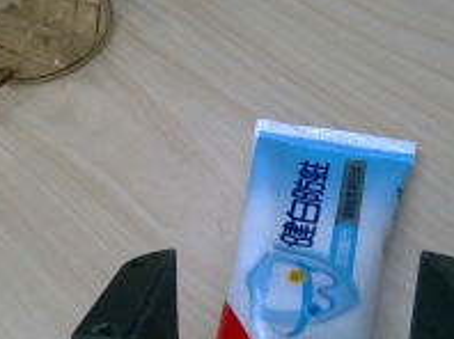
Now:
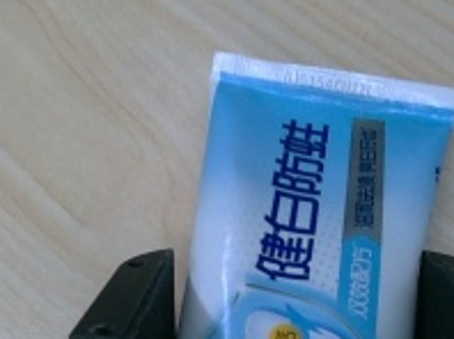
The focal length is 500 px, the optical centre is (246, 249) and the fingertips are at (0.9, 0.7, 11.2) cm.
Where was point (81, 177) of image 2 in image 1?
[165, 197]
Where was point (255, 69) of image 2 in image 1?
[283, 129]
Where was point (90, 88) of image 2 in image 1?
[173, 142]
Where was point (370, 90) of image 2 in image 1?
[357, 142]
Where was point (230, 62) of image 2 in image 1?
[266, 125]
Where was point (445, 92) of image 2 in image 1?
[407, 144]
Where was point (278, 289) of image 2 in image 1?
[293, 251]
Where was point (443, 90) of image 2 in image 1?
[406, 142]
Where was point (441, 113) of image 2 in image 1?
[404, 157]
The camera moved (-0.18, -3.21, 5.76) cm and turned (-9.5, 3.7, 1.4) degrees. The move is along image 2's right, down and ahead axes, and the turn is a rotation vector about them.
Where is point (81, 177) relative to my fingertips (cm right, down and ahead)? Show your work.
Same point in image 1: (165, 197)
Lens distortion: small
Without the rotation = (165, 197) rotated by (9.5, -3.7, -1.4) degrees = (126, 112)
Disparity in y = 112 - 177 = -65 px
Pixels from centre = 112 - 249 = -137 px
Depth = (focal length * move down - pixels from centre * move ahead) / disparity = (500 * (-3.21) - (-137) * 5.76) / (-65) = (-1605 - (-789.12)) / (-65) = -815.88 / (-65) = 12.6 cm
Right of the camera = (x - centre x) * depth / focal length = (81 - 246) * 12.6 / 500 = -4.2 cm
Down from the camera = (y - centre y) * depth / focal length = (177 - 249) * 12.6 / 500 = -1.8 cm
From the fingertips = (right, down, depth) - fingertips = (-4.2, -1.8, 12.6) - (0.9, 0.7, 11.2) = (-5.1, -2.5, 1.4) cm
If I closed now, would that point be between the fingertips? no
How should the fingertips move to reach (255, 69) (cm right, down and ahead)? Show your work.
Same point in image 1: (283, 129)
Lens distortion: small
Without the rotation = (283, 129) rotated by (9.5, -3.7, -1.4) degrees = (248, 37)
Disparity in y = 37 - 69 = -32 px
Pixels from centre = 37 - 249 = -212 px
Depth = (focal length * move down - pixels from centre * move ahead) / disparity = (500 * (-3.21) - (-212) * 5.76) / (-32) = (-1605 - (-1221.12)) / (-32) = -383.88 / (-32) = 12.0 cm
Right of the camera = (x - centre x) * depth / focal length = (255 - 246) * 12.0 / 500 = 0.2 cm
Down from the camera = (y - centre y) * depth / focal length = (69 - 249) * 12.0 / 500 = -4.3 cm
From the fingertips = (right, down, depth) - fingertips = (0.2, -4.3, 12.0) - (0.9, 0.7, 11.2) = (-0.7, -5.0, 0.8) cm
If I closed now, would that point be between the fingertips? no
